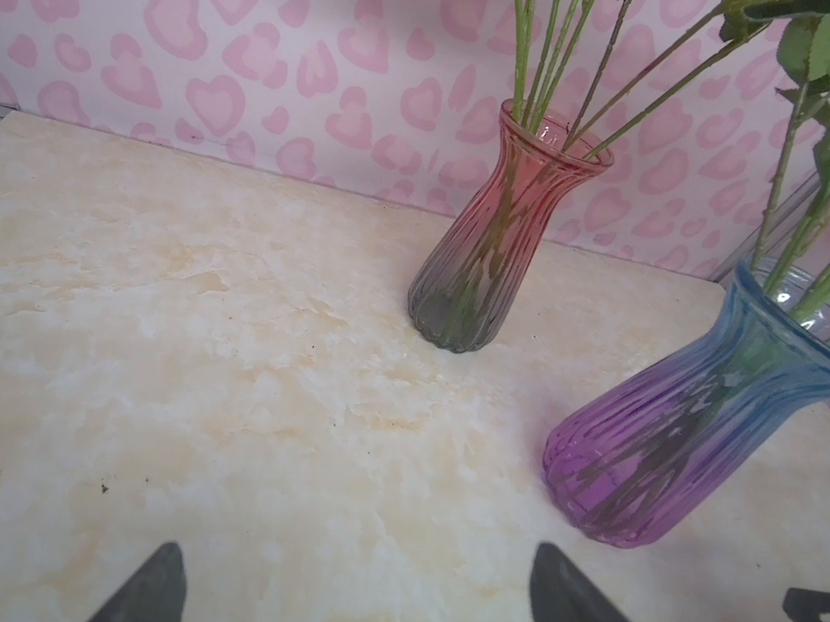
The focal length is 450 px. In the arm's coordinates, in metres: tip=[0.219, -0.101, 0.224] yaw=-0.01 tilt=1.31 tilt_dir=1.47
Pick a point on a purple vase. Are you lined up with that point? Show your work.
Purple vase: at (646, 450)
Going straight down, the gripper lands: below the image
Gap right in the image ≈ 0.261 m
Gap up in the image ≈ 0.139 m
Image right, in the arm's axes = (cos(yaw), sin(yaw)) = (cos(-0.01), sin(-0.01)) = (1.000, -0.010)
Image up, in the arm's axes = (-sin(yaw), cos(yaw)) = (0.010, 1.000)
Move = gap right × image right + gap up × image up = 0.261 × (1.000, -0.010) + 0.139 × (0.010, 1.000) = (0.262, 0.136) m
New position = tip + move = (0.219, -0.101) + (0.262, 0.136) = (0.481, 0.035) m
Length of the move = √(0.262² + 0.136²) = 0.295 m
Lined up (within 0.02 m)? 0.295 ≥ 0.02, so no
